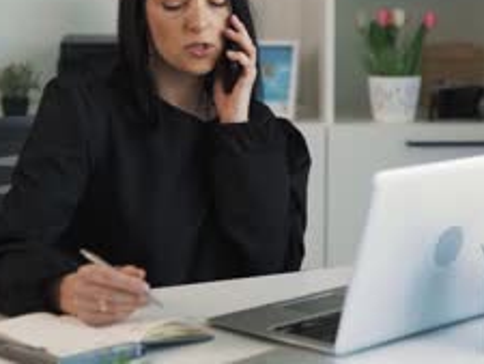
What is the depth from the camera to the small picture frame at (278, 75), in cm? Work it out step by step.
Opposite edges: (278, 40), (278, 115)
Actual size parallel to the image plane ≈ 19.7 cm
Size in pixels = 115 − 40 = 75 px
Focal length ≈ 1540 px
Depth = focal length × actual size / size in pixels = 1540 × 19.7 / 75 = 404.5 cm
